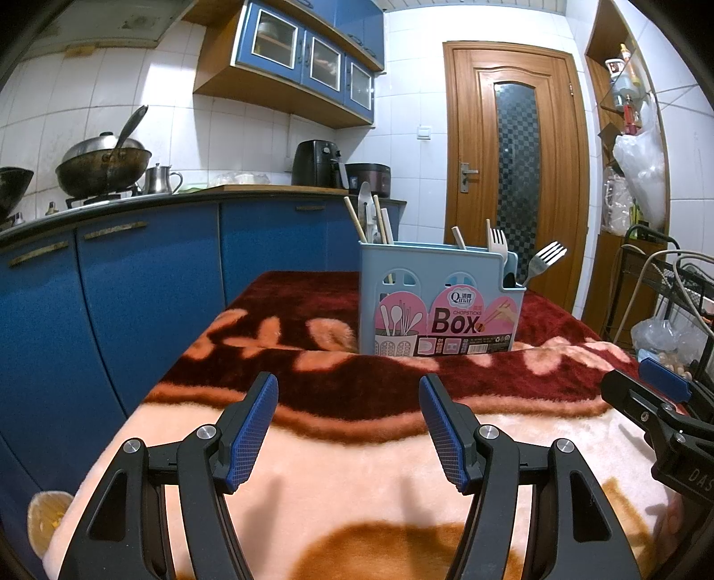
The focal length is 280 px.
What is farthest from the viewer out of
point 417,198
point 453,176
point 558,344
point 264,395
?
point 417,198

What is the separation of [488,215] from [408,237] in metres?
0.520

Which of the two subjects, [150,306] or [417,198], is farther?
[417,198]

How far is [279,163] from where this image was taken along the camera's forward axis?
1.342m

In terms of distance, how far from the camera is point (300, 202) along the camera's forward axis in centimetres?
87.1

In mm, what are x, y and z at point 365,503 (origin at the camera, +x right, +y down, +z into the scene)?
(8, 107, 122)

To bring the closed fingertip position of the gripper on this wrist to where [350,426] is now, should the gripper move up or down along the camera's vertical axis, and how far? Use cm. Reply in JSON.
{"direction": "down", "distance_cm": 5.0}

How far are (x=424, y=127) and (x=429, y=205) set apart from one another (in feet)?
1.659

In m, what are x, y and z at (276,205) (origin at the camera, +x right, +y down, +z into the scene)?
(-0.230, -0.305, 0.786)

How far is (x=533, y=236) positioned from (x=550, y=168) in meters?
0.417

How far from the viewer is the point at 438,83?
121.9 cm

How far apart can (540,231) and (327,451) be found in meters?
1.596

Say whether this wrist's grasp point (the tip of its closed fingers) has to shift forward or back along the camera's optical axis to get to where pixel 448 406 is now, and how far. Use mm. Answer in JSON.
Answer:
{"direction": "back", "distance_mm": 42}

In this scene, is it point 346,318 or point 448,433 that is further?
point 346,318

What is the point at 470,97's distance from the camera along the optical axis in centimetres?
116.7

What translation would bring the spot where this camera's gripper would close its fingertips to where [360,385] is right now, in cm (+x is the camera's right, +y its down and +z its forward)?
(0.8, 3.1, 9.2)

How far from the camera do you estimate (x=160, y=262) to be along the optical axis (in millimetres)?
511

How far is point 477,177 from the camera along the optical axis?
132.9 cm

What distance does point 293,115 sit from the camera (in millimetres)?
1310

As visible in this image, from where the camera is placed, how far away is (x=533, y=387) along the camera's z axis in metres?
0.208

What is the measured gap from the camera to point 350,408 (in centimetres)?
19.8

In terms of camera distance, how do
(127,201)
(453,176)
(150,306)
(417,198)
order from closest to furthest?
(127,201) → (150,306) → (453,176) → (417,198)

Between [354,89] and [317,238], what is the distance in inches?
40.91

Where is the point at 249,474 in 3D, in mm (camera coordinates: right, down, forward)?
(-34, 56, 74)

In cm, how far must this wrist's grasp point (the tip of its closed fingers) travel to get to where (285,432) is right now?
7.9

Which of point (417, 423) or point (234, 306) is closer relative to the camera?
point (417, 423)

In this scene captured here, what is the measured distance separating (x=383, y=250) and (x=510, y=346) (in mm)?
192
